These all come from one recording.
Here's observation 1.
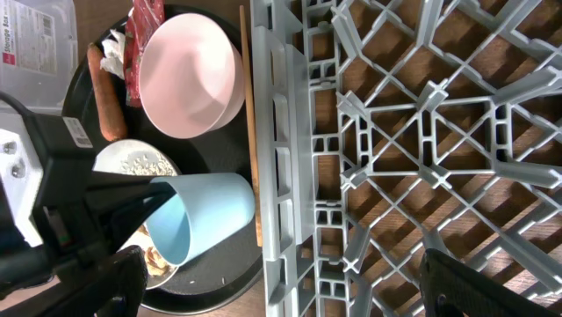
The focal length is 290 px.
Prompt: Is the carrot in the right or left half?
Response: left

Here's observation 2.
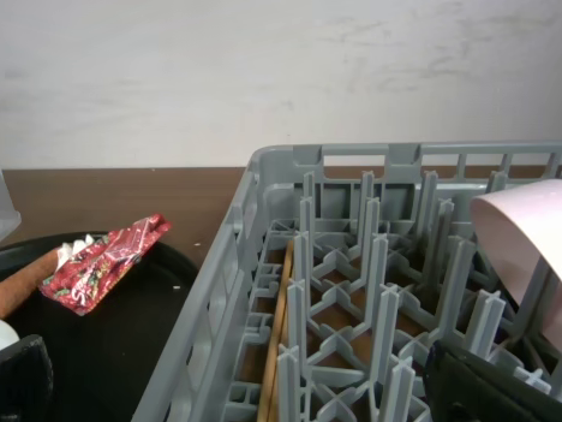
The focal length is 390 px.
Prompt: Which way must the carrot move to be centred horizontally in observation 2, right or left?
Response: right

